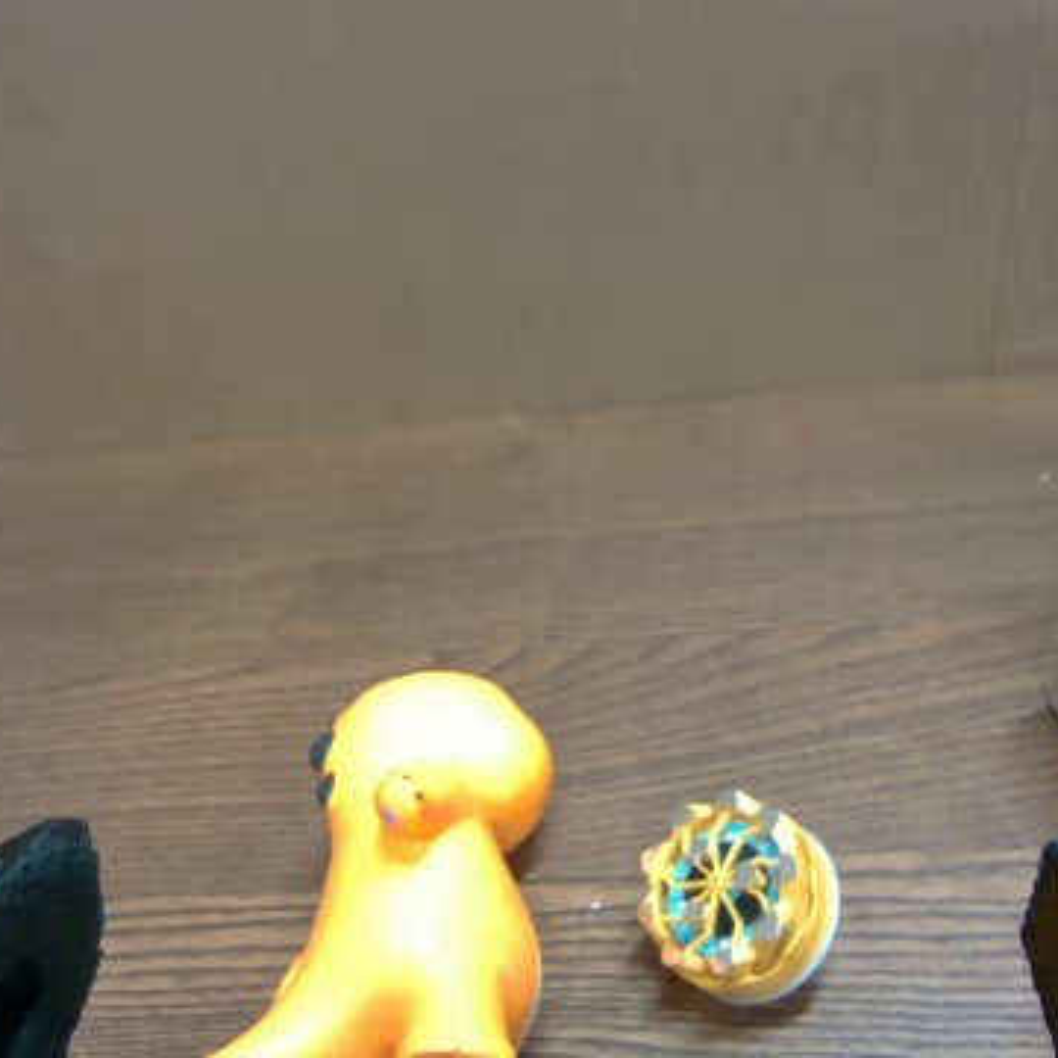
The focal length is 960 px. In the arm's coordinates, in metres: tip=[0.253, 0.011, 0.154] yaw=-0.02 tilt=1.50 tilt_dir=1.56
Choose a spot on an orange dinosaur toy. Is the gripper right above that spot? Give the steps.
Orange dinosaur toy: at (412, 980)
Where the gripper would land: below the picture
Offset right in the picture ≈ -0.042 m
Offset up in the picture ≈ 0.061 m
Picture right, in the arm's axes = (cos(yaw), sin(yaw)) = (cos(-0.02), sin(-0.02)) = (1.000, -0.020)
Picture up, in the arm's axes = (-sin(yaw), cos(yaw)) = (0.020, 1.000)
Move = offset right * picture right + offset up * picture up = -0.042 * (1.000, -0.020) + 0.061 * (0.020, 1.000) = (-0.041, 0.062) m
New position = tip + move = (0.253, 0.011) + (-0.041, 0.062) = (0.212, 0.073) m
Length of the move = sqrt((-0.041)^2 + 0.062^2) = 0.074 m
Lined up (within 0.02 m)? 0.074 >= 0.02, so no
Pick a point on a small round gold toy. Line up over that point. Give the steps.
Small round gold toy: at (739, 909)
Where the gripper would land: below the picture
Offset right in the picture ≈ 0.032 m
Offset up in the picture ≈ 0.099 m
Picture right, in the arm's axes = (cos(yaw), sin(yaw)) = (cos(-0.02), sin(-0.02)) = (1.000, -0.020)
Picture up, in the arm's axes = (-sin(yaw), cos(yaw)) = (0.020, 1.000)
Move = offset right * picture right + offset up * picture up = 0.032 * (1.000, -0.020) + 0.099 * (0.020, 1.000) = (0.034, 0.098) m
New position = tip + move = (0.253, 0.011) + (0.034, 0.098) = (0.287, 0.109) m
Length of the move = sqrt(0.034^2 + 0.098^2) = 0.104 m
Lined up before the move (within 0.02 m)? 0.104 >= 0.02, so no
